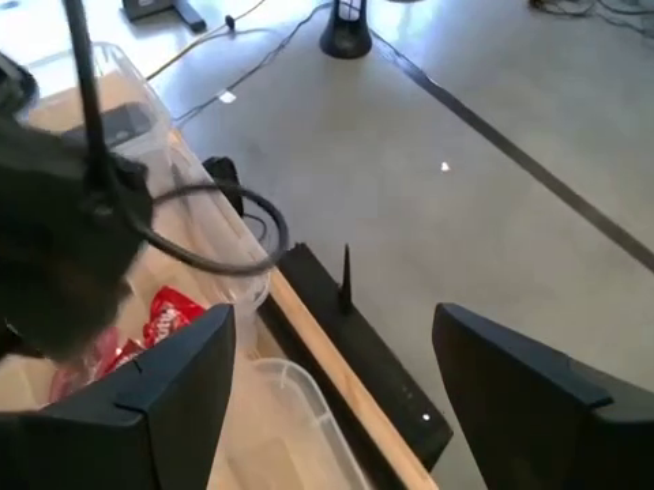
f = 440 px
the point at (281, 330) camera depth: 0.4 meters
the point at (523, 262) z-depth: 1.5 meters
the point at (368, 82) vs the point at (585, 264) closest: The point at (585, 264)
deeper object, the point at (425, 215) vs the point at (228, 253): The point at (425, 215)
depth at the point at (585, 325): 1.4 meters
